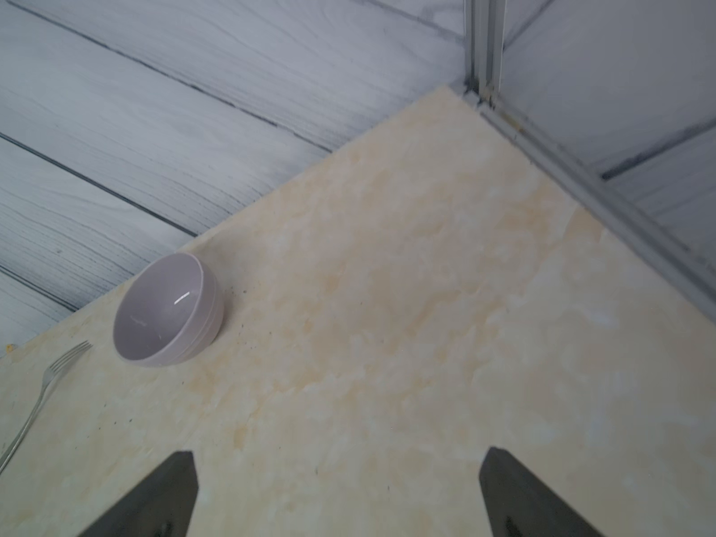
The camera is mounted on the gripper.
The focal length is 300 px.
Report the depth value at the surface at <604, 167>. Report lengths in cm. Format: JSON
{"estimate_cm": 29.8}
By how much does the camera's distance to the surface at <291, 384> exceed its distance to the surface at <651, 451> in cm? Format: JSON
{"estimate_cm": 8.8}
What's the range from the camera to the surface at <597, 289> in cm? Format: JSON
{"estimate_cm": 23.9}
